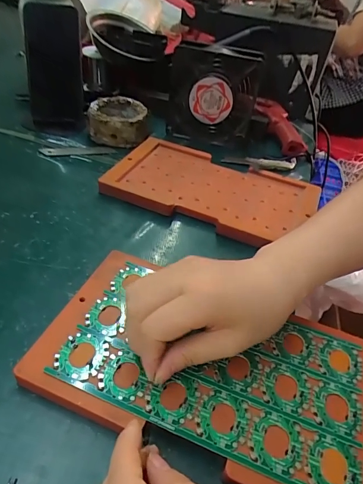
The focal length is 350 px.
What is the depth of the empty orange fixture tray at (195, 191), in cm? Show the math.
Edge pixels: (114, 165), (304, 221)
Real size ≈ 24.1 cm
Size in the image = √((304 - 114)² + (221 - 165)²) = 198 px
Distance from the camera = focal length × real size / size in the image = 350 × 24.1 / 198 = 42.6 cm
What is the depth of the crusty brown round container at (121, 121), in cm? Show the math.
Edge pixels: (87, 121), (148, 121)
Real size ≈ 8.8 cm
Size in the image = 148 - 87 = 61 px
Distance from the camera = focal length × real size / size in the image = 350 × 8.8 / 61 = 50.5 cm
